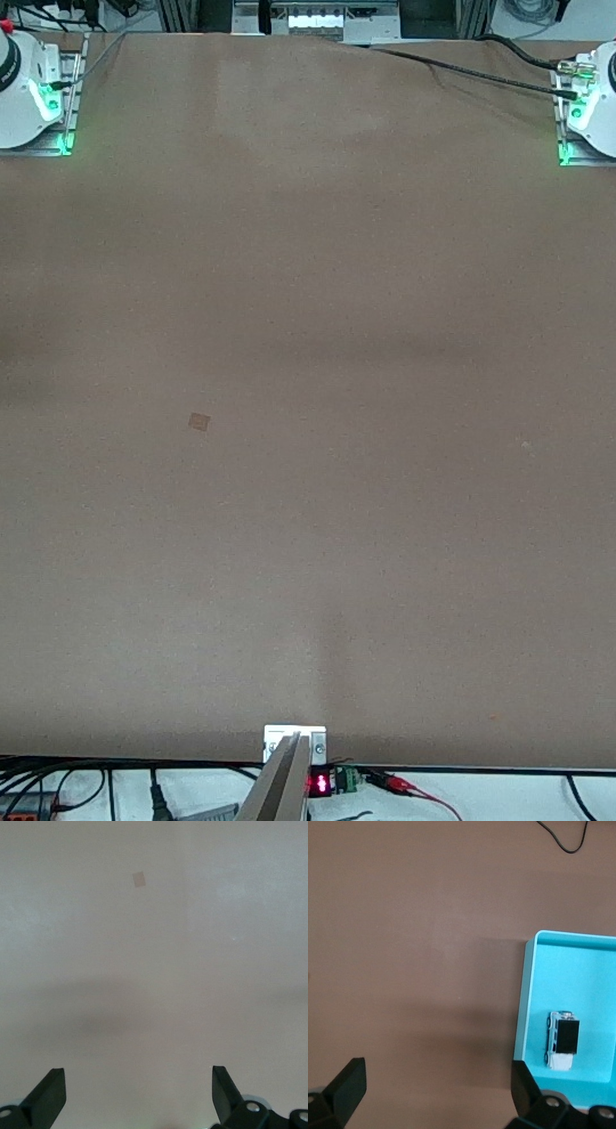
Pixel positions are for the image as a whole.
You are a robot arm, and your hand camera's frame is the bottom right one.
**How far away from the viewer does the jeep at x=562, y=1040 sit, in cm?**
50.0 centimeters.

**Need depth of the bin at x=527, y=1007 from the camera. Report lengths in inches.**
17.8 inches.

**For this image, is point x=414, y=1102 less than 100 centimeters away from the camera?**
Yes.

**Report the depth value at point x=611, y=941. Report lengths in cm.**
47.0 centimeters.

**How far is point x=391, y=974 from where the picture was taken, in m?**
0.542 meters.

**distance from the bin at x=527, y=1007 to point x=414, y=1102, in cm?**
34.0 centimeters.

